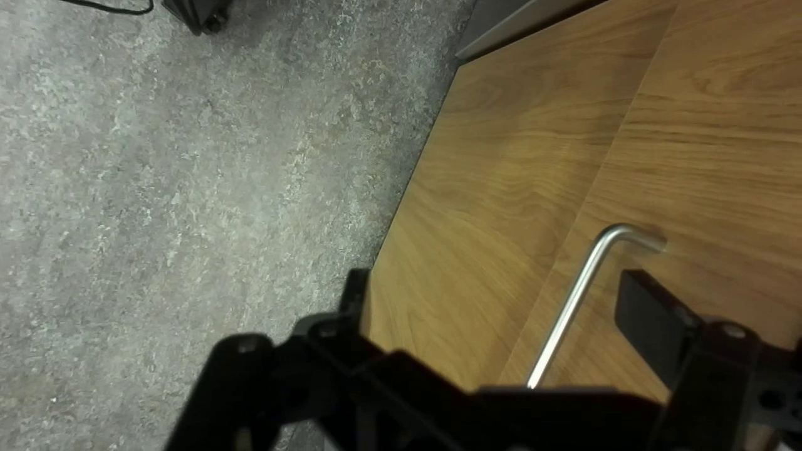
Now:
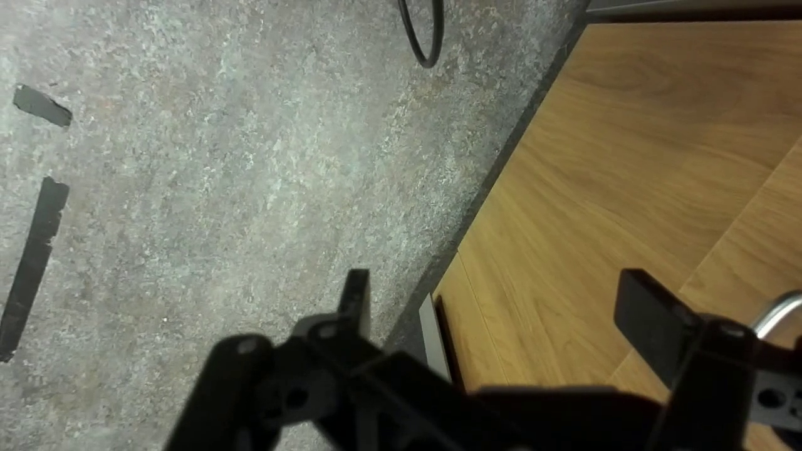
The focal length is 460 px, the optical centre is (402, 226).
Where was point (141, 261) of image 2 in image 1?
[28, 333]
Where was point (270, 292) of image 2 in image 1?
[174, 358]
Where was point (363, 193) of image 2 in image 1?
[268, 243]
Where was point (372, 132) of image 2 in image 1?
[273, 181]
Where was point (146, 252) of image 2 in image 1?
[34, 322]
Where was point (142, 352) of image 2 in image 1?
[26, 442]
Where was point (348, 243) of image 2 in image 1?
[256, 298]
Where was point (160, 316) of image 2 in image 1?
[48, 396]
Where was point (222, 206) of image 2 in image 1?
[118, 266]
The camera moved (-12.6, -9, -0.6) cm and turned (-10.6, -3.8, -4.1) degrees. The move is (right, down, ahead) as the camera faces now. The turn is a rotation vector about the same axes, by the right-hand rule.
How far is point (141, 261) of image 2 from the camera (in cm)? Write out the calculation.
Same point in image 1: (28, 333)
Lens distortion: small
Corrected for the turn = (28, 333) rotated by (10.6, 3.8, 4.1) degrees = (79, 219)
Disparity in x = 79 − 141 = -62 px
Pixels from centre = 79 − 402 = -323 px
Depth = (focal length × move right − pixels from centre × move ahead) / disparity = (460 × (-12.6) − (-323) × (-0.6)) / (-62) = (-5796 − 193.8) / (-62) = -5989.8 / (-62) = 96.6 cm
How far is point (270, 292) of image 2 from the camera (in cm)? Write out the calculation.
Same point in image 1: (174, 358)
Lens distortion: small
Corrected for the turn = (174, 358) rotated by (10.6, 3.8, 4.1) degrees = (212, 253)
Disparity in x = 212 − 270 = -58 px
Pixels from centre = 212 − 402 = -190 px
Depth = (focal length × move right − pixels from centre × move ahead) / disparity = (460 × (-12.6) − (-190) × (-0.6)) / (-58) = (-5796 − 114) / (-58) = -5910 / (-58) = 101.9 cm
